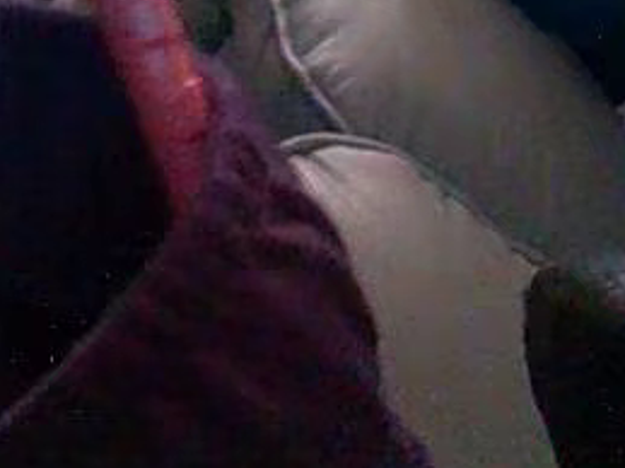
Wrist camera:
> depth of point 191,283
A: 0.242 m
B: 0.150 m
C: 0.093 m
C: 0.093 m
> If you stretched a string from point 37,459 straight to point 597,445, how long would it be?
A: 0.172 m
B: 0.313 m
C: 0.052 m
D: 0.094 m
C: 0.052 m
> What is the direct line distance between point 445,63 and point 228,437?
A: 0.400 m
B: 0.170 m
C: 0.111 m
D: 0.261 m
A: 0.400 m
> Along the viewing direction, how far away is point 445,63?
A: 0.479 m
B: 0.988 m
A: 0.479 m
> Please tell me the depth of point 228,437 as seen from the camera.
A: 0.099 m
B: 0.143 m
A: 0.099 m
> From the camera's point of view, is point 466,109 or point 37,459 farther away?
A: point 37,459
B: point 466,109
B: point 466,109
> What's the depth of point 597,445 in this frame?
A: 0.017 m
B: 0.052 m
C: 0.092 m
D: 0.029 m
C: 0.092 m
